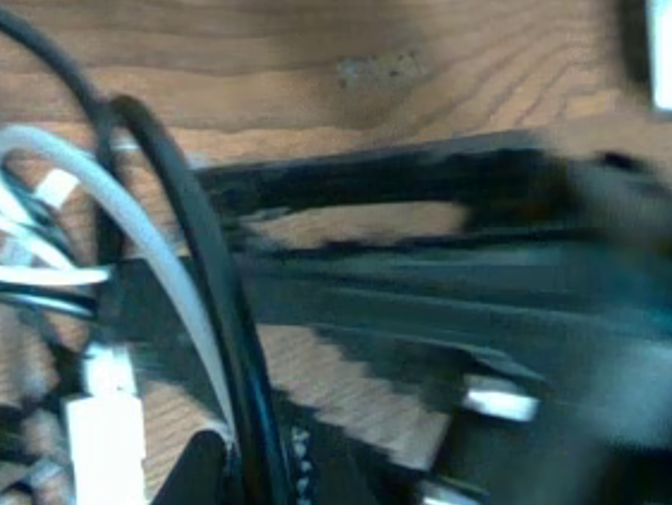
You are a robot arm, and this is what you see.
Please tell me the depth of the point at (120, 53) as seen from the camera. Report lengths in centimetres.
approx. 30.2 centimetres
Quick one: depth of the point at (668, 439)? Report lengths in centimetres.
approx. 10.8 centimetres
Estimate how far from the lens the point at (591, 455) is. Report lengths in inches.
approx. 4.3 inches
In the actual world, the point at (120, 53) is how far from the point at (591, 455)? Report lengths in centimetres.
approx. 25.1 centimetres
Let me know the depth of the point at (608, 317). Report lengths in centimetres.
approx. 10.4 centimetres
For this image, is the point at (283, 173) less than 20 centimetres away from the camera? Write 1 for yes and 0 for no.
1
